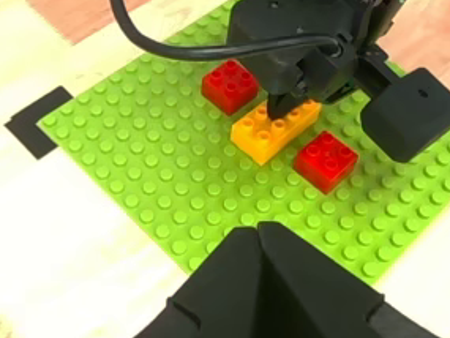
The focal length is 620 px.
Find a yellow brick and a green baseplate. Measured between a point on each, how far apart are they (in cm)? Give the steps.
Yellow brick: pixel (259, 136), depth ≈ 43.9 cm
Green baseplate: pixel (144, 133), depth ≈ 46.7 cm
Offset across the image ≈ 8.4 cm
Depth offset = 46.7 - 43.9 = 2.8 cm
Distance = √(offset across the image² + depth offset²) = √(8.4² + 2.8²) = 8.9 cm
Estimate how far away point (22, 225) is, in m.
0.418
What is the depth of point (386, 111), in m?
0.357
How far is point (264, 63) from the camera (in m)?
0.338
